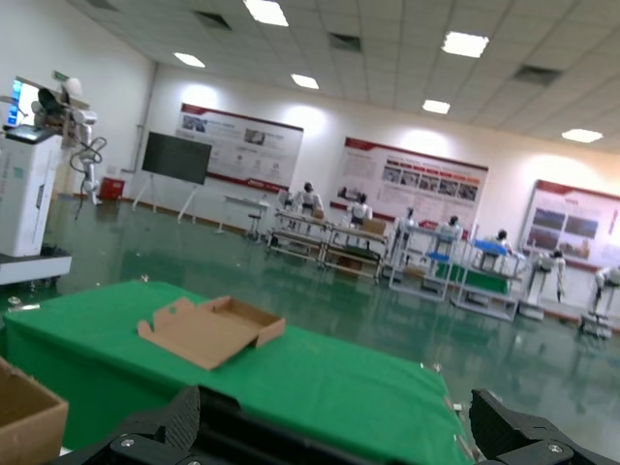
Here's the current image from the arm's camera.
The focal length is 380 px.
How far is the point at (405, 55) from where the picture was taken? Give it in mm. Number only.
5840
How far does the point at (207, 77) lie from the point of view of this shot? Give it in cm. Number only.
882.1
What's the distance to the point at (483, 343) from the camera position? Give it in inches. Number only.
181.2
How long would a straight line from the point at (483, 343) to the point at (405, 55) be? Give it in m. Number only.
4.332
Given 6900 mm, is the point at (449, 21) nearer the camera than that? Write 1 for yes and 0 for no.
1
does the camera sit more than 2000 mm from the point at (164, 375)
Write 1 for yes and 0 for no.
0
